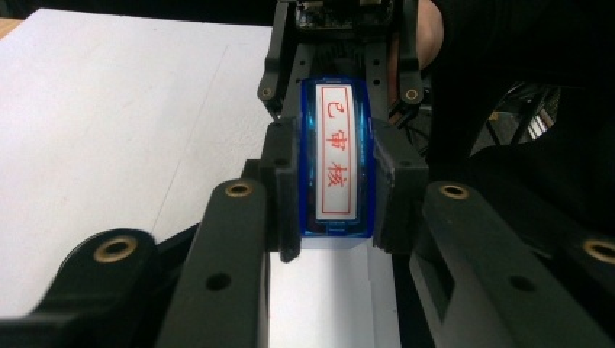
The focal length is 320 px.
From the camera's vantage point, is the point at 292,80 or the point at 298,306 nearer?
the point at 292,80

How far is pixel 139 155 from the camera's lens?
1.020ft

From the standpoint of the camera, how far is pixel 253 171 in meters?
0.097

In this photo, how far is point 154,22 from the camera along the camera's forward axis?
1.529 feet

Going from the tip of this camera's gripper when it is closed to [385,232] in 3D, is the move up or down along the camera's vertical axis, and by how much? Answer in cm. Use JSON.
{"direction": "down", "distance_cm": 2.2}

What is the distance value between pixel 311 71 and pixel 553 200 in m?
0.256

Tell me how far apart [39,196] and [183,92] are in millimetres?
177

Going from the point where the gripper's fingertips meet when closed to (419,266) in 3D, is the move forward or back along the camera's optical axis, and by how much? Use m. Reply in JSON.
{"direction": "back", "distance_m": 0.026}

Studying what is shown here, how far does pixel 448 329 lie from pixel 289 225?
47 millimetres

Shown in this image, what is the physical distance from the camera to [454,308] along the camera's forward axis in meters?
0.062

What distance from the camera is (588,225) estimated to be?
0.847ft

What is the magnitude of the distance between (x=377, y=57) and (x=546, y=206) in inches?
9.25

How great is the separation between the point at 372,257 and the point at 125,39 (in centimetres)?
43.7

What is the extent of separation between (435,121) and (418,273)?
14.93 inches

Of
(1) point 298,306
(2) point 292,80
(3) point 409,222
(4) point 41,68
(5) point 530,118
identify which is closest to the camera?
(3) point 409,222

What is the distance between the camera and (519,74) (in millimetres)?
303

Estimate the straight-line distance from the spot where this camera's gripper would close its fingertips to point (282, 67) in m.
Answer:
0.079

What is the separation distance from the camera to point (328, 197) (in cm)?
10.0

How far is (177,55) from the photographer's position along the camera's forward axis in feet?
1.370

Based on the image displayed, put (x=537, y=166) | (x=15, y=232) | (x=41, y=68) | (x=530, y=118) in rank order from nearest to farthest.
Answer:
(x=15, y=232) < (x=537, y=166) < (x=41, y=68) < (x=530, y=118)

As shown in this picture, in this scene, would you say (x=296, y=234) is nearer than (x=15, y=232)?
Yes

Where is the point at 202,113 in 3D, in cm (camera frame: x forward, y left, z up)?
(35.2, 11.8, 6.8)

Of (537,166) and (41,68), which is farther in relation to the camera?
(41,68)

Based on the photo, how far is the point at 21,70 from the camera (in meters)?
0.385

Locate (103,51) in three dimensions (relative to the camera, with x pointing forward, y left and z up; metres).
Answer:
(0.417, 0.272, 0.164)

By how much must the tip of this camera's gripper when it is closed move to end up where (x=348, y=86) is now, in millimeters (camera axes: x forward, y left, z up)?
(0, -9, 25)

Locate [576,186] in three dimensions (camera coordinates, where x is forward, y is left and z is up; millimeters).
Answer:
(269, -232, -10)
